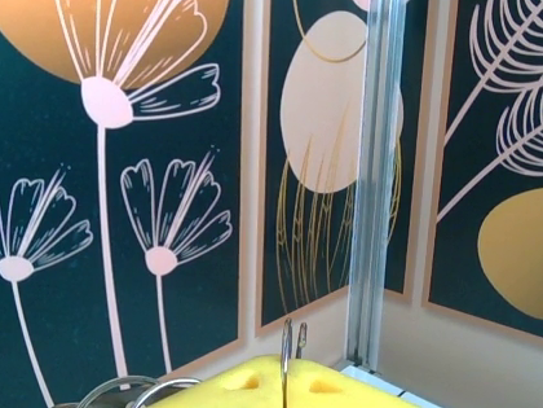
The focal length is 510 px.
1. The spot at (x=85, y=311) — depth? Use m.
Looks like 0.479 m.
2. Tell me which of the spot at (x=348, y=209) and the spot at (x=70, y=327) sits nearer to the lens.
Should be the spot at (x=70, y=327).
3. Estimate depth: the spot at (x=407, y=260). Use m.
0.800 m from the camera.
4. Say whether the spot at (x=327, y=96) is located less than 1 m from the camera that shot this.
Yes.
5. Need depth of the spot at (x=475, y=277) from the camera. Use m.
Roughly 0.734 m from the viewpoint.
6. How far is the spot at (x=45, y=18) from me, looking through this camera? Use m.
Around 0.402 m.
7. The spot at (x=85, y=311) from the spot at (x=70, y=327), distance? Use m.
About 0.019 m.
